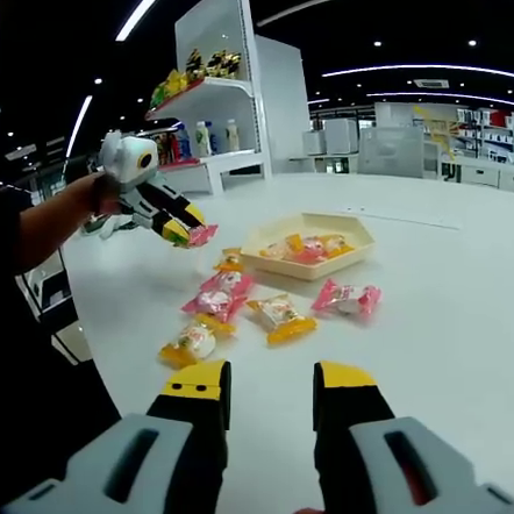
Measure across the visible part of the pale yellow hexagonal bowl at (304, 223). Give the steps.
Physical span ~ 19.4 cm
Edge pixels: (242, 246), (372, 246)
Span in the image = 372 - 242 = 130 px
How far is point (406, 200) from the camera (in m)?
0.621
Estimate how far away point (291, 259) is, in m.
0.342
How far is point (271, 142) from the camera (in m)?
2.796
